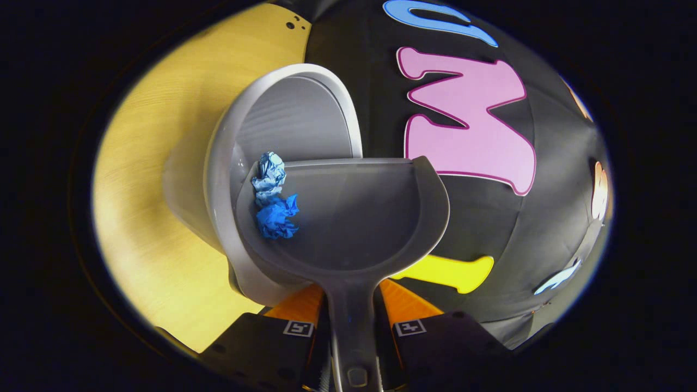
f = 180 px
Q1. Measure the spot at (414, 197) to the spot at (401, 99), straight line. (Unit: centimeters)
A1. 27.5 centimeters

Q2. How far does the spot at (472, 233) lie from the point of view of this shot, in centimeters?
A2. 32.6 centimeters

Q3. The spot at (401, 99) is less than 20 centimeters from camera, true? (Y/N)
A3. N

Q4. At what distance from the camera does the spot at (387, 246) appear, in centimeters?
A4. 16.6 centimeters

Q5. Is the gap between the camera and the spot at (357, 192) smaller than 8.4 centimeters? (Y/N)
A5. N

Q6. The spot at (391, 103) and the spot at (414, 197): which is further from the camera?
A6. the spot at (391, 103)

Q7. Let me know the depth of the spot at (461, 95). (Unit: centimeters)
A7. 23.8 centimeters

